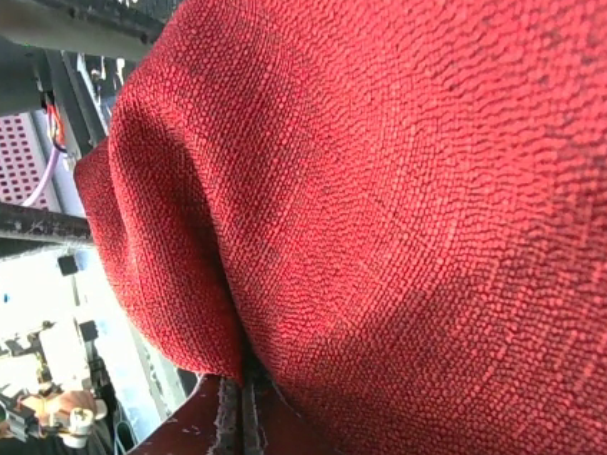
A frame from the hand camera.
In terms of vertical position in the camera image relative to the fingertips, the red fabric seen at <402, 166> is further up.
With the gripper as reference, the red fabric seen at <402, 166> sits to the right.
